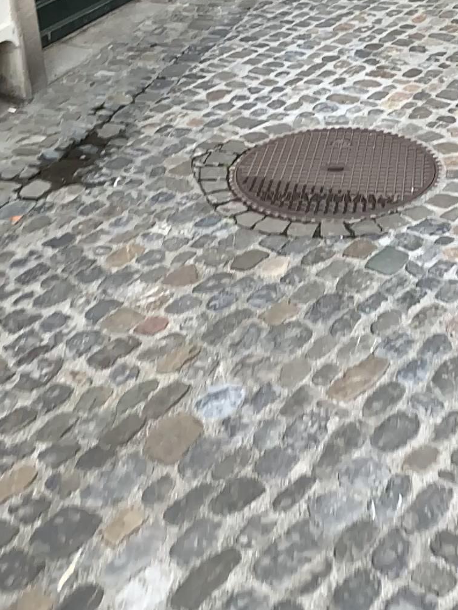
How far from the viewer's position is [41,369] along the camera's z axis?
2.45 m

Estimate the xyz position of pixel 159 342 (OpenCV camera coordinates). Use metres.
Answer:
(-0.17, 0.09, 2.51)

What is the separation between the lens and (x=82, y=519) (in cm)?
201

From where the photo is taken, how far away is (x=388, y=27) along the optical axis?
4.49 m

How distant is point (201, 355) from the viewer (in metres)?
2.45

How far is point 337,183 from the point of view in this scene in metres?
3.16

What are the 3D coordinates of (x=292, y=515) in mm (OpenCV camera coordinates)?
(126, 410, 1963)

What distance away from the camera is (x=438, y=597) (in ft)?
5.79

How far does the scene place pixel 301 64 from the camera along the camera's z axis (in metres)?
4.16

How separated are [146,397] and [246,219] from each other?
89 cm

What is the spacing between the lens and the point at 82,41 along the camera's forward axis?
459 cm

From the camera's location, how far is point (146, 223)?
3056 mm

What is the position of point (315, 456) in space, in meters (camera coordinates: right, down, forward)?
(0.18, 0.32, 2.10)

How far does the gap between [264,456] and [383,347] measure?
18.6 inches
